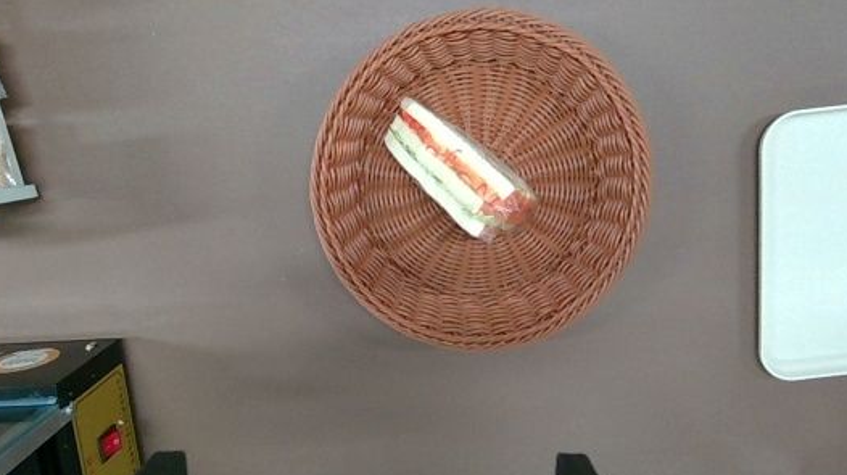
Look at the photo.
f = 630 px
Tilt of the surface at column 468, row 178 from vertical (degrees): 47 deg
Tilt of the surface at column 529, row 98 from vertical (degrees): 87 deg
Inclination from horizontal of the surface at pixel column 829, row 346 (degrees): 0 deg
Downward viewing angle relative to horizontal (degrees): 80 deg
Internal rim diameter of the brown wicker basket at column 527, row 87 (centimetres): 27.6 centimetres
